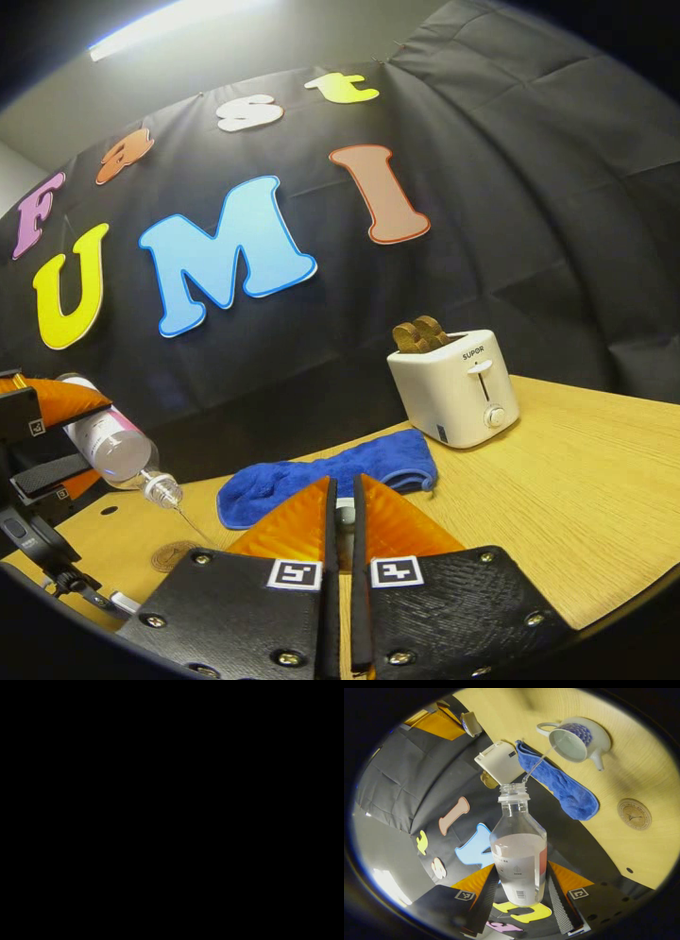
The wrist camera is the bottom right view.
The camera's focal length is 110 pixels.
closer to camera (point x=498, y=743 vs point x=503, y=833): point x=503, y=833
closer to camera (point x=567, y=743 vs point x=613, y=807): point x=567, y=743
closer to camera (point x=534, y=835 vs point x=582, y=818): point x=534, y=835
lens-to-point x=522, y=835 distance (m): 0.10
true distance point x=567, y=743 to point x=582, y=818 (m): 0.29
